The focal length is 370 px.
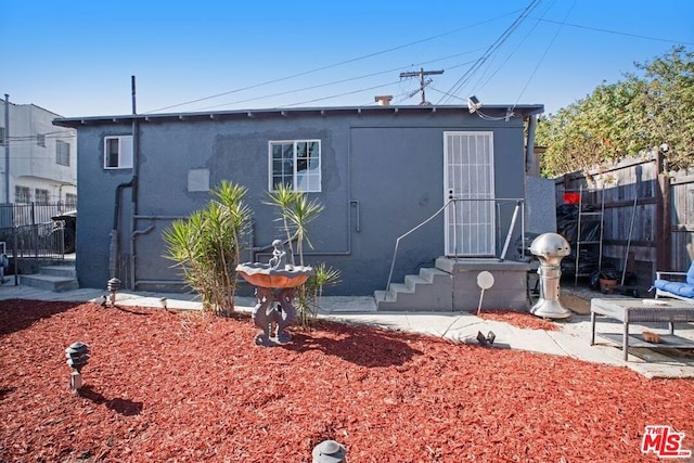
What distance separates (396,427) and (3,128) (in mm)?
25414

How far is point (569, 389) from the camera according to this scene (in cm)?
307

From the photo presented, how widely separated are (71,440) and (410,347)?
3.04m

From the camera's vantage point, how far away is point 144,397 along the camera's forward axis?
117 inches

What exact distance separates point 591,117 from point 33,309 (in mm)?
17884

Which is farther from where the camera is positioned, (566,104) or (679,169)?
(566,104)

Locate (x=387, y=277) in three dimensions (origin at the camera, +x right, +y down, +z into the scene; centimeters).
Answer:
(81, 91, 732)

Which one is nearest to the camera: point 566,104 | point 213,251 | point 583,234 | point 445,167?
point 213,251

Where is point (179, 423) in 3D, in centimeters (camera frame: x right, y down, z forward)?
(-118, 135, 257)

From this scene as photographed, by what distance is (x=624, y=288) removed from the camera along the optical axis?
7.34m

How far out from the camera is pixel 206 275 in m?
5.31

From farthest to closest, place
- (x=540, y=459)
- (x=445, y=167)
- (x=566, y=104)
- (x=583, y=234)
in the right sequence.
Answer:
1. (x=566, y=104)
2. (x=583, y=234)
3. (x=445, y=167)
4. (x=540, y=459)

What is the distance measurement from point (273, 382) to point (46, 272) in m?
8.84

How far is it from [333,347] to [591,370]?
2555 mm

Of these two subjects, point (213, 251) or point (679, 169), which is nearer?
point (213, 251)

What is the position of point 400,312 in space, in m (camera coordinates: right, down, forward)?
(0.87, 1.31, 5.91)

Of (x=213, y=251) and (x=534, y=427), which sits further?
(x=213, y=251)

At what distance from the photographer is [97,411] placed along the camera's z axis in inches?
108

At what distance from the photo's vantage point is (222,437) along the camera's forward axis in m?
2.40

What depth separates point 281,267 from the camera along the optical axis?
433cm

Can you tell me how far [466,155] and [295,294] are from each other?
4.63 m

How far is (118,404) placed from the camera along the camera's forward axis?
9.34 ft

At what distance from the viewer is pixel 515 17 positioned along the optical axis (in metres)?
8.57
